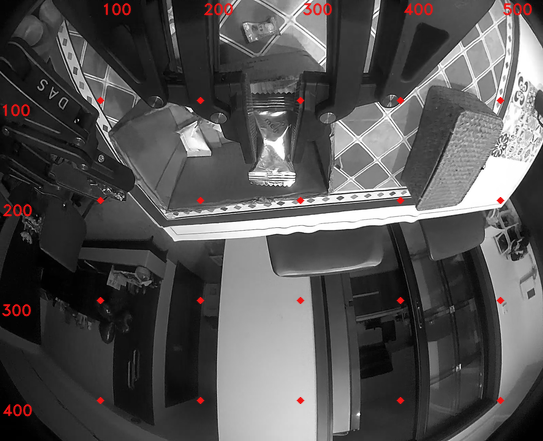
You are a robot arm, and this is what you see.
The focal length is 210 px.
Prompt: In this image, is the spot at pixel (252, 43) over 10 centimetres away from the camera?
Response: Yes.

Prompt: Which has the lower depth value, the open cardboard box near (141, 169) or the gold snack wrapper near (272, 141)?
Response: The gold snack wrapper.

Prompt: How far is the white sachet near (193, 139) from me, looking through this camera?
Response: Approx. 30.4 centimetres.

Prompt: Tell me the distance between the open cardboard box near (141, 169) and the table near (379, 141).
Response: Approx. 40.2 centimetres.

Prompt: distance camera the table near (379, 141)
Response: Approx. 35.2 centimetres.

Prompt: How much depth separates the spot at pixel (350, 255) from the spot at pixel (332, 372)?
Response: Approx. 35.2 centimetres.

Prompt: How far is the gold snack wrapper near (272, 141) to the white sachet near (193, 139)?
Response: Approx. 24.5 centimetres.

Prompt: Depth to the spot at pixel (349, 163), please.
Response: Approx. 40.2 centimetres.

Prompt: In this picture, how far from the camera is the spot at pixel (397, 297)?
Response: Approx. 270.5 centimetres.

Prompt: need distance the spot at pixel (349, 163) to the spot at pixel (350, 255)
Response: Approx. 32.2 centimetres.

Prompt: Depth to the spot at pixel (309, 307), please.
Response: Approx. 115.3 centimetres.

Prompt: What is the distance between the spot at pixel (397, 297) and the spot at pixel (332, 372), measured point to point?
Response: Approx. 241.4 centimetres.

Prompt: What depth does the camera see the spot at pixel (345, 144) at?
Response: Approx. 36.3 centimetres.

